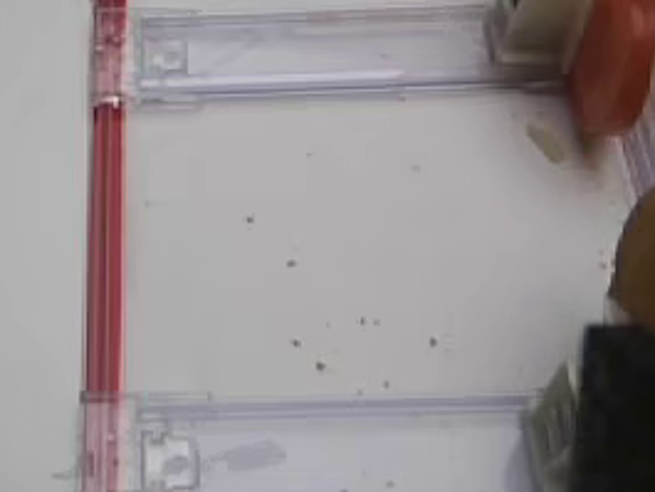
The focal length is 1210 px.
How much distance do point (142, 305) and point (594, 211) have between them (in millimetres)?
129

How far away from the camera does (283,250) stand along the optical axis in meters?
0.342

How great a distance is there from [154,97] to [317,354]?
0.302ft

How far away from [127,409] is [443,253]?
0.097 meters

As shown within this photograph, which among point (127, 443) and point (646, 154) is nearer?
point (127, 443)

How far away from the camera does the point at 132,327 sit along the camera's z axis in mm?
328

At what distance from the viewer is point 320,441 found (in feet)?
1.052

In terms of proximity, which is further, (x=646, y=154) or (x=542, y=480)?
(x=646, y=154)

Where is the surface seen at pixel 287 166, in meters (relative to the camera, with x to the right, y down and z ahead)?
(-0.011, -0.023, 0.353)

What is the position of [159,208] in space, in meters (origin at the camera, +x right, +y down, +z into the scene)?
(-0.048, -0.010, 0.344)

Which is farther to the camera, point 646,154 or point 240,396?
point 646,154

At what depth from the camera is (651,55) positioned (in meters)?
0.324

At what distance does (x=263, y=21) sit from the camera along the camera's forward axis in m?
0.373

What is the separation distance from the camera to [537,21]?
1.148ft

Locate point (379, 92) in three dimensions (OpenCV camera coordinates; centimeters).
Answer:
(1.6, -4.6, 36.6)

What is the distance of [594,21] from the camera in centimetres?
33.4

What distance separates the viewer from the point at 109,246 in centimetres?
33.6

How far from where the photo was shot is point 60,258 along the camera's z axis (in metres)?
0.334

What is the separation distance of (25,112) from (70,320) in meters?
0.068

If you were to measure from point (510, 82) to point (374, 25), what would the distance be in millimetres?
44
